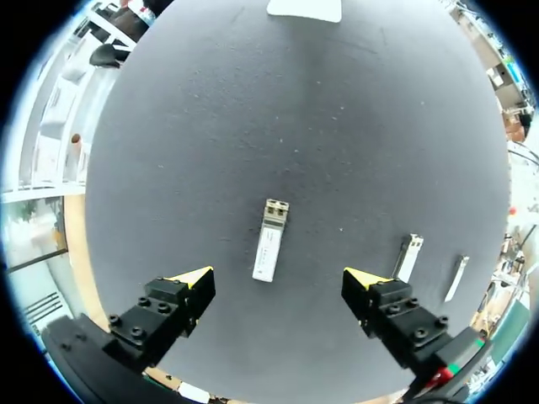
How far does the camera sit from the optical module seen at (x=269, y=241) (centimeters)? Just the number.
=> 11.4
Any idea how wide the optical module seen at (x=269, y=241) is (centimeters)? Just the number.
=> 1.4
